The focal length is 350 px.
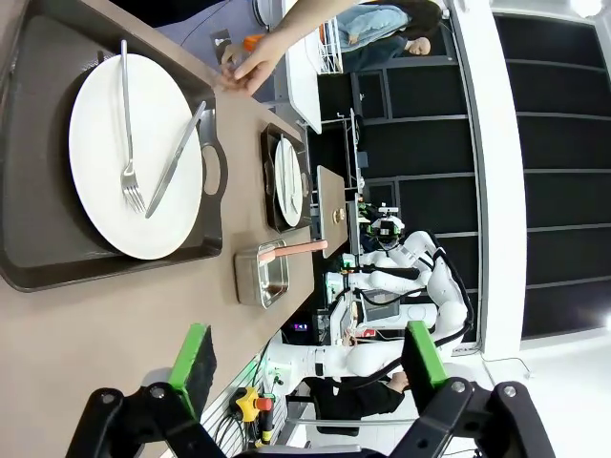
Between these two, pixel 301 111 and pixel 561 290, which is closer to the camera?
pixel 301 111

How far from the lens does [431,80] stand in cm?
403.8

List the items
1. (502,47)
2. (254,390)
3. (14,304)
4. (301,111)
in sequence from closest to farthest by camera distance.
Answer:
(14,304) → (254,390) → (301,111) → (502,47)

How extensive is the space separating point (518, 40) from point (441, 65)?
114.3 centimetres

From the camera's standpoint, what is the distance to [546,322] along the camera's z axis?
381.9 cm

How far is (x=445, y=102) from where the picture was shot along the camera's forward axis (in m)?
4.024

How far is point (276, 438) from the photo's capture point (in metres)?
1.192

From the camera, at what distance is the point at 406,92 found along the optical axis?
13.720ft

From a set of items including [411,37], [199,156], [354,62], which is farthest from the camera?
[354,62]

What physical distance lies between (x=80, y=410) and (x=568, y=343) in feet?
17.491

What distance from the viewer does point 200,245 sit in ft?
1.759

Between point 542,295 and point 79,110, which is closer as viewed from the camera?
point 79,110

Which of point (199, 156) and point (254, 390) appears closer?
point (199, 156)

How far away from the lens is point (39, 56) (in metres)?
0.235

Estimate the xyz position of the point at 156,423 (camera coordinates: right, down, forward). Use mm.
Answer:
(-45, 56, 86)

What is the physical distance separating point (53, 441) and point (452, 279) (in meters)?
1.221

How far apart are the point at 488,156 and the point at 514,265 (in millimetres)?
1404

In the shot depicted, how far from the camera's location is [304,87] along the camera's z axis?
1427mm

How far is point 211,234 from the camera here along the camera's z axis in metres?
0.579

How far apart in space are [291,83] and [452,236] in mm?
3679

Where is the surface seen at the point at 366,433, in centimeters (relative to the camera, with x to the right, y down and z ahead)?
(57.5, 187.7, 286.7)

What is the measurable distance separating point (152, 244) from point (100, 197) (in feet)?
0.314

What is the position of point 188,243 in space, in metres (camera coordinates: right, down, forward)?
(-0.177, 0.014, 0.507)
